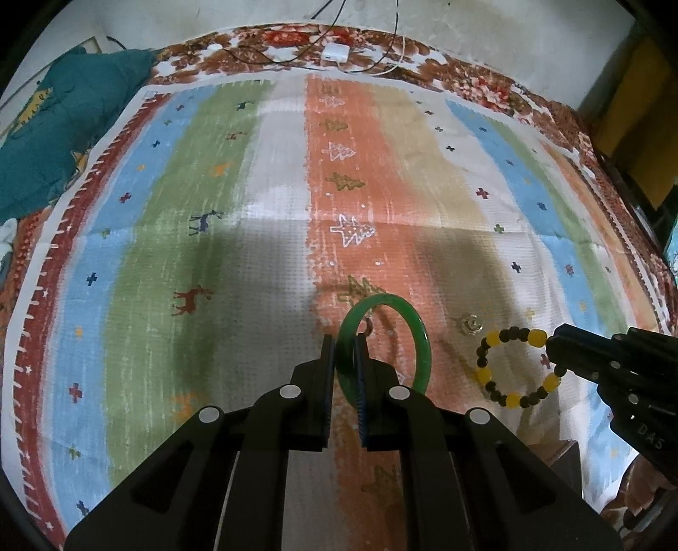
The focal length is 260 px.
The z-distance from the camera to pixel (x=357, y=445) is 154 mm.
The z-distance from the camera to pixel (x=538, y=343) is 130 mm.
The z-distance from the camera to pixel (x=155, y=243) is 201 mm.
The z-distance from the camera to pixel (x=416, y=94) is 456 mm.
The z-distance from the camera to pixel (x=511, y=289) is 243 mm.
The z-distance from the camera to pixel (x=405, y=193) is 283 mm.
